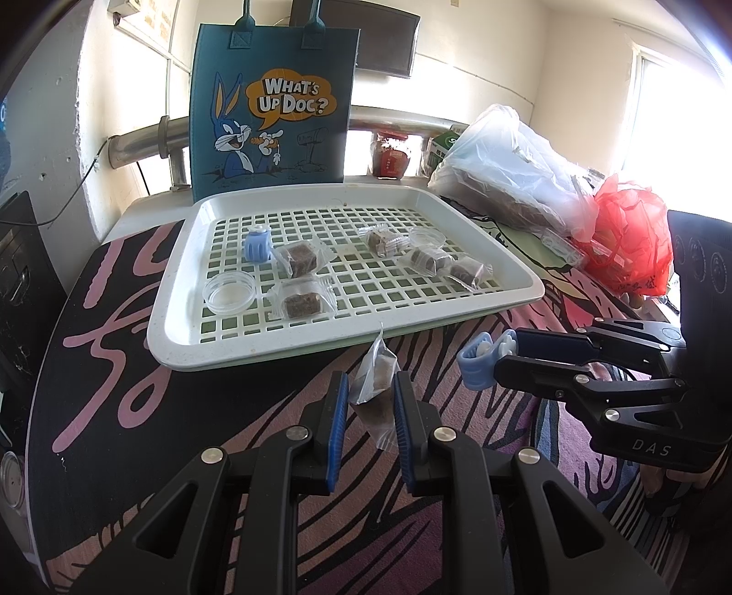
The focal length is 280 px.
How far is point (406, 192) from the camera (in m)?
0.376
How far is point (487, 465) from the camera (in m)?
0.068
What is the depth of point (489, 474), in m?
0.064
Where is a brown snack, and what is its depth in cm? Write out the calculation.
Position in the image: (306, 304)
Endpoints: (283, 308), (320, 301)
Apparent size = √((320 - 283)² + (308 - 301)²) = 38 px
Physical size ≈ 2.5 cm
Depth = focal length · physical size / apparent size = 280 · 2.5 / 38 = 18.4 cm
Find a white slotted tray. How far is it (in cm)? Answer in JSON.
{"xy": [377, 292], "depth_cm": 22.2}
